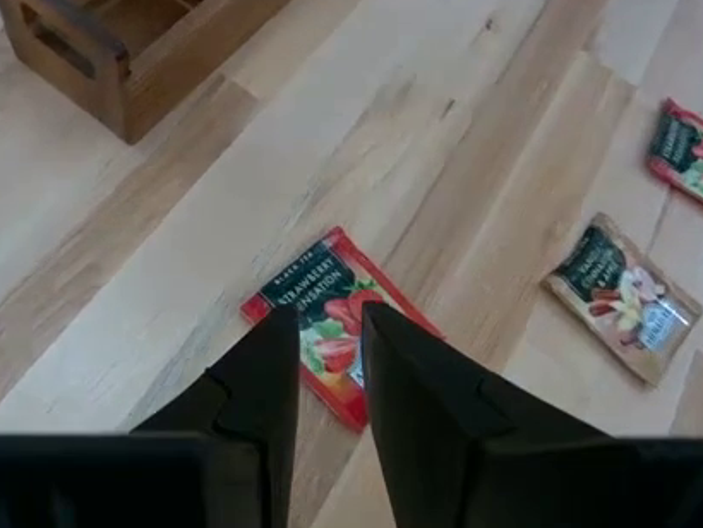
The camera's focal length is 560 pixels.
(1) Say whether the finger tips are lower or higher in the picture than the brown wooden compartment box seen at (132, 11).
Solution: lower
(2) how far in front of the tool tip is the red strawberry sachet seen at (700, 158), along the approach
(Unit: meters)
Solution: 0.240 m
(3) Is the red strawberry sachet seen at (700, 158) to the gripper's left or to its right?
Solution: right
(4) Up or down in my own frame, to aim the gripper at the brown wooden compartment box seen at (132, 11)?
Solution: up
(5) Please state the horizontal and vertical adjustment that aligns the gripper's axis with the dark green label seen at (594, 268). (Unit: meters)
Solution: right 0.156 m / down 0.063 m
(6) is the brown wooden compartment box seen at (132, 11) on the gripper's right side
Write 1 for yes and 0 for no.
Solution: 0
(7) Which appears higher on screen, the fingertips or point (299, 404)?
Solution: the fingertips
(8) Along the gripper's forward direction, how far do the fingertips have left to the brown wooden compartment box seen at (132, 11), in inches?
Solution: 8.7 in
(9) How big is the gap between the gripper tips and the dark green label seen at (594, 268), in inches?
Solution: 9.6 in
